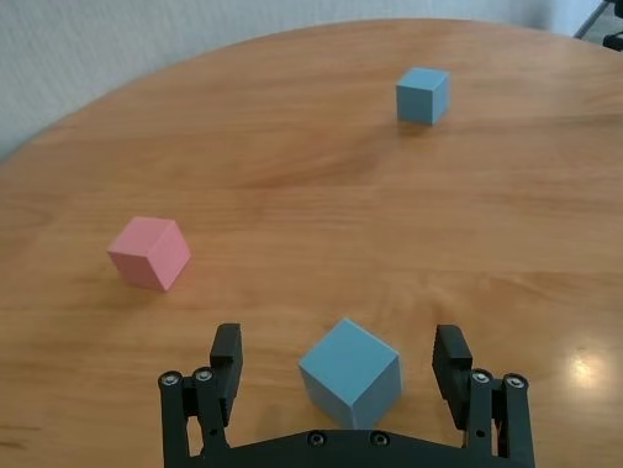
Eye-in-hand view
Q: what depth is the light blue block near column 349, row 373 at
In cm, please. Round it.
A: Approx. 19cm.
Q: Which is at less depth: pixel column 89, row 215 or the pink block near column 149, row 252?
A: The pink block near column 149, row 252.
Q: What's the range from the camera to pixel column 310, row 313, in cm? Round it.
A: Approx. 26cm.
Q: What depth would a depth sensor at the camera report for pixel column 459, row 126, in cm? Round it.
A: Approx. 36cm.
Q: Camera-to-pixel column 527, row 408 range, in cm? Round it.
A: Approx. 13cm.
Q: Checking: how far is pixel column 421, row 395 from my camera right now, in cm? Round it.
A: Approx. 21cm.
Q: Has pixel column 580, row 277 got more than 40cm of space between it and the camera? Yes or no?
A: No.
Q: What is the distance between the camera and pixel column 533, row 308, in cm? Round it.
A: Approx. 24cm.
